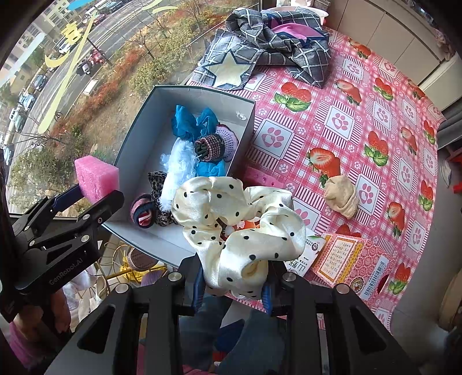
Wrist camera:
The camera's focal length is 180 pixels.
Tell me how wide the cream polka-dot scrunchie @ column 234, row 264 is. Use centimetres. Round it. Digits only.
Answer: 6
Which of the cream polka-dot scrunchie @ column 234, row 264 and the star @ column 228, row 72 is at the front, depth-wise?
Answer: cream polka-dot scrunchie
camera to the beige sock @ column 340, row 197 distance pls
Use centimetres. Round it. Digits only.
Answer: 28
